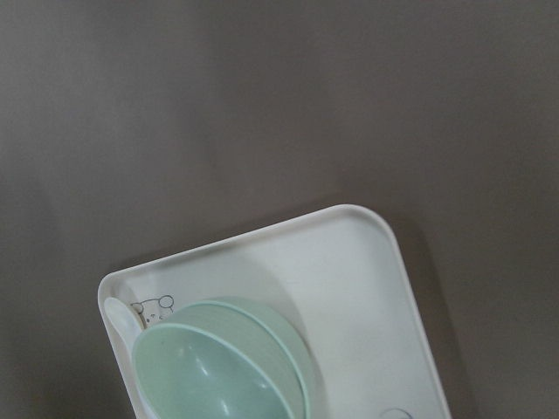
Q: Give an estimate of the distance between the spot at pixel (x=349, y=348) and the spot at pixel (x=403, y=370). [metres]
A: Around 0.041 metres, point to point.
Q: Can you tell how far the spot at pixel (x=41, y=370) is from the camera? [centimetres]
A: Its depth is about 49.1 centimetres.
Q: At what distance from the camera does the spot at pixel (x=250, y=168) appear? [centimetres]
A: Close to 31.9 centimetres.
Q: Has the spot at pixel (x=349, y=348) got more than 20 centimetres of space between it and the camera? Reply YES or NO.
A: YES.
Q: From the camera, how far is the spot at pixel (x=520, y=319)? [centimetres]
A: Roughly 25.1 centimetres from the viewpoint.
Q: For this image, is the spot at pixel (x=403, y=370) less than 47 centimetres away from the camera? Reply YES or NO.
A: YES.
